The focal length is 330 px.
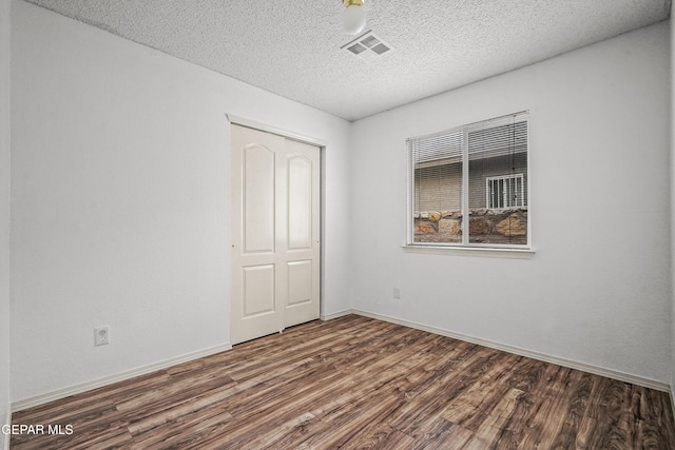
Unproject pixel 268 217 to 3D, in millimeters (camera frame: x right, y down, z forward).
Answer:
(-745, -80, 3596)

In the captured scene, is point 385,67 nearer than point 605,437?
No

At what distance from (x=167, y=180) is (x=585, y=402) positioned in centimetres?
346

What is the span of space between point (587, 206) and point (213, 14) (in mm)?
3160

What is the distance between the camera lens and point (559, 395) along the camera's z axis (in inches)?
89.4

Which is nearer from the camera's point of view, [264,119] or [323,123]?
[264,119]

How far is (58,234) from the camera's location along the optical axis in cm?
225

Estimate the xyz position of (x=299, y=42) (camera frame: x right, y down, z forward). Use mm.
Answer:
(-305, -1447, 2645)

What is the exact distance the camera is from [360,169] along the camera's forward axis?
440cm

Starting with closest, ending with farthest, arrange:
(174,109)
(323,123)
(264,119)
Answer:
(174,109) < (264,119) < (323,123)

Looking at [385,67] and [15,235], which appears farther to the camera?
[385,67]

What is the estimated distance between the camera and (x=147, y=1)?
2176mm

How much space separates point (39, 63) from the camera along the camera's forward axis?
7.19 feet

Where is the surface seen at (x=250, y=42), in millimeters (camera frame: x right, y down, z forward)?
(-689, -1444, 2639)

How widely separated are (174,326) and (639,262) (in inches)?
143

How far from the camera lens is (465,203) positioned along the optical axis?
3.48 m

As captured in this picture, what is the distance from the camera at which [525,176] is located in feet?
10.0

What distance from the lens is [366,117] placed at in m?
4.36

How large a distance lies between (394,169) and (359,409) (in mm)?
2730

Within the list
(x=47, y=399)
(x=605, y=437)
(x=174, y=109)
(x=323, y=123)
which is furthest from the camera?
(x=323, y=123)

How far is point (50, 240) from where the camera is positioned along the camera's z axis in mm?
2215

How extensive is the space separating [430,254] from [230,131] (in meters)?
2.45

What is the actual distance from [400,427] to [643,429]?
1.37m
